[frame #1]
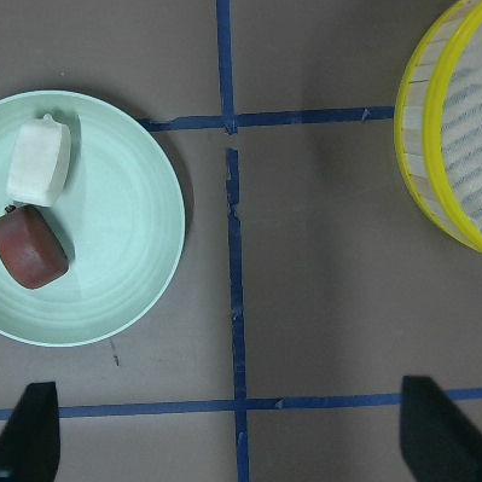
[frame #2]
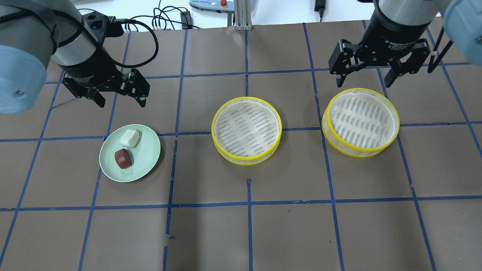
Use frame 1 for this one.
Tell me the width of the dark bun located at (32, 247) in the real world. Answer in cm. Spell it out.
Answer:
Four centimetres.
